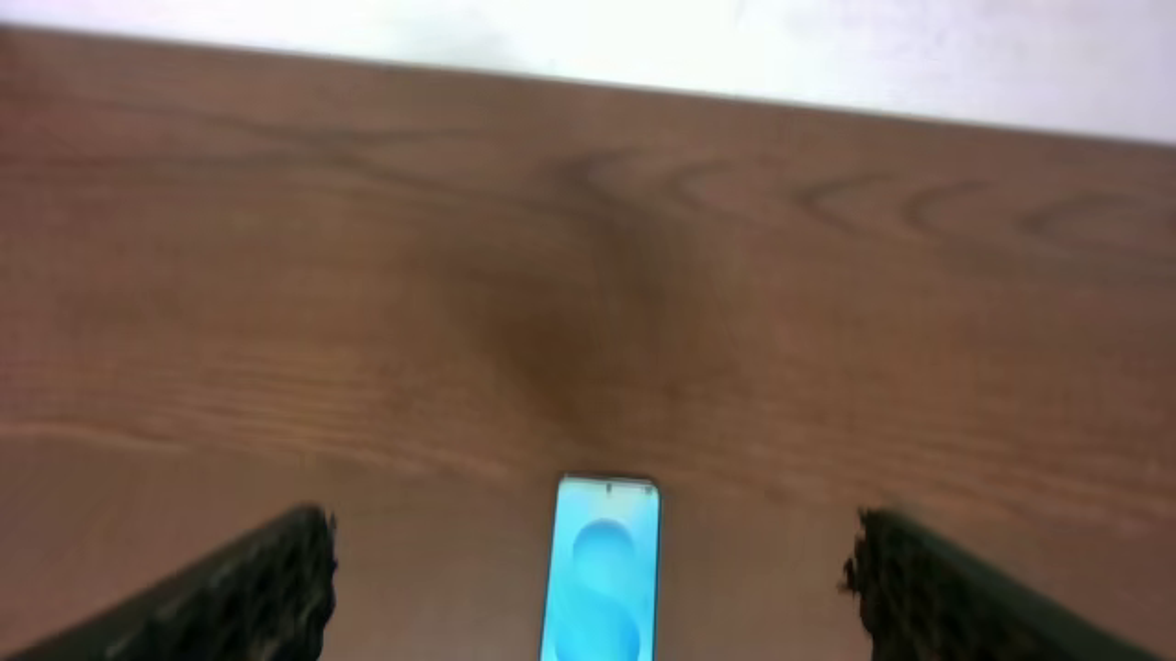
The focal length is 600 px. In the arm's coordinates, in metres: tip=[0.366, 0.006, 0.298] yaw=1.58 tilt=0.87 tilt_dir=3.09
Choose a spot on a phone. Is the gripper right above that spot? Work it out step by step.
Phone: at (601, 575)
Going straight down, the gripper lands at: (554, 578)
Gap right in the image ≈ 0.030 m
Gap up in the image ≈ 0.003 m
Image right, in the arm's axes = (cos(yaw), sin(yaw)) = (cos(1.58), sin(1.58)) = (-0.009, 1.000)
Image up, in the arm's axes = (-sin(yaw), cos(yaw)) = (-1.000, -0.009)
Move = gap right · image right + gap up · image up = 0.030 · (-0.009, 1.000) + 0.003 · (-1.000, -0.009) = (-0.003, 0.030) m
Goal = tip + move = (0.366, 0.006) + (-0.003, 0.030) = (0.363, 0.036) m
Length of the move = √((-0.003)² + 0.030²) = 0.030 m
Lined up (within 0.02 m)? 0.030 ≥ 0.02, so no
